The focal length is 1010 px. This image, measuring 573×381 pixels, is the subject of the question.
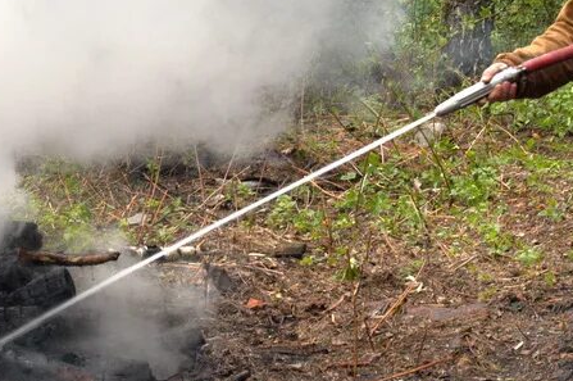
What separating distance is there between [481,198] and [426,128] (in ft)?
3.44

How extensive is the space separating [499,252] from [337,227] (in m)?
1.09

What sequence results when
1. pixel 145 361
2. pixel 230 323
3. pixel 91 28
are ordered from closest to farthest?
1. pixel 145 361
2. pixel 230 323
3. pixel 91 28

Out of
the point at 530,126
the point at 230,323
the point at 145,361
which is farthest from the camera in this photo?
the point at 530,126

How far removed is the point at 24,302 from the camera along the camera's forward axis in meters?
4.31

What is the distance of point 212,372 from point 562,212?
2832 mm

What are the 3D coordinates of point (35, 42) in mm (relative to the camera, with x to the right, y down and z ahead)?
(-1402, -823, 5619)

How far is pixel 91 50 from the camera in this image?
610cm

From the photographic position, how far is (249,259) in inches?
233

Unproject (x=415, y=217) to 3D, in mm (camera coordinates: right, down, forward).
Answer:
(830, 172, 6436)

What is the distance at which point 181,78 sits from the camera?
692 centimetres

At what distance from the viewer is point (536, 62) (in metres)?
3.24

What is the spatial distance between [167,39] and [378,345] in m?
2.89

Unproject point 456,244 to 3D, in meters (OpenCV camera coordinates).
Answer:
(1.02, 0.32, 6.03)

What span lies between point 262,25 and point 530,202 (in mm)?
2392

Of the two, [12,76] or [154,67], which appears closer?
[12,76]

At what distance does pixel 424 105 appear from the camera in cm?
811

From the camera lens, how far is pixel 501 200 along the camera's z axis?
662cm

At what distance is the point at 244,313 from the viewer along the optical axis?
5173mm

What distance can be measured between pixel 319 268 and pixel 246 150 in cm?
179

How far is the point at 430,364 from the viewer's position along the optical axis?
4479 millimetres

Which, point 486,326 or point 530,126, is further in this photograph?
point 530,126

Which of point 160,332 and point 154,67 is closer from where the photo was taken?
point 160,332
